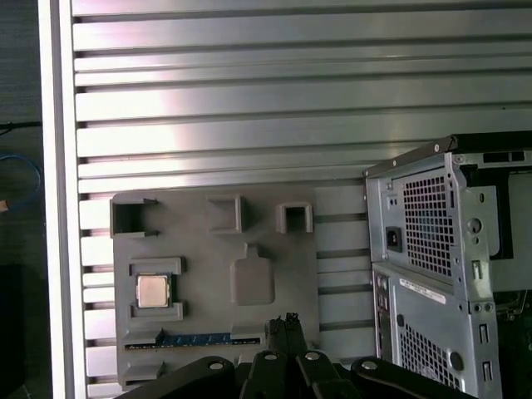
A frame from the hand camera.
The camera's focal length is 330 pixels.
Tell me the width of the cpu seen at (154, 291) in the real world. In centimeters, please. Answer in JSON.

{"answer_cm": 3.3}

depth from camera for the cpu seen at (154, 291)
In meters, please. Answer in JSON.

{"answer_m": 0.338}

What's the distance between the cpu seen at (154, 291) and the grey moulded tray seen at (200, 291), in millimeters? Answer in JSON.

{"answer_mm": 48}

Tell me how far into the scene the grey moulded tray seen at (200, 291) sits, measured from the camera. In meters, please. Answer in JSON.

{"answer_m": 0.354}

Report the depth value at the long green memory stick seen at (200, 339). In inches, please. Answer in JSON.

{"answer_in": 13.3}

